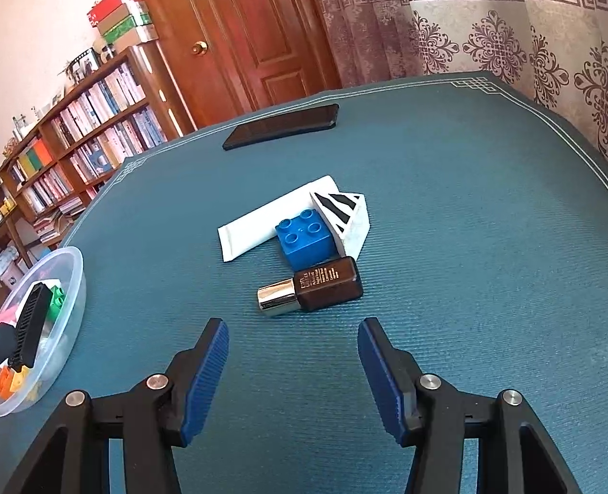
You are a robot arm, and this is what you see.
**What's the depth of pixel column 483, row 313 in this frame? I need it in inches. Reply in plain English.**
Along the camera's viewing axis, pixel column 483, row 313 is 5.3 in out.

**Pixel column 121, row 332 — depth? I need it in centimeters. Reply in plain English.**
Pixel column 121, row 332 is at a depth of 20.0 cm.

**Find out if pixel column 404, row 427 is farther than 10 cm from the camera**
nope

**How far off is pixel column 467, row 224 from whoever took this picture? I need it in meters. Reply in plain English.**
The camera is separated from pixel column 467, row 224 by 0.179 m.

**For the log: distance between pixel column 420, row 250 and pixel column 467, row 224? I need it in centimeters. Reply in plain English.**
A string stretched from pixel column 420, row 250 to pixel column 467, row 224 would measure 4.2 cm.

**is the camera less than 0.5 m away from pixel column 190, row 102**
nope

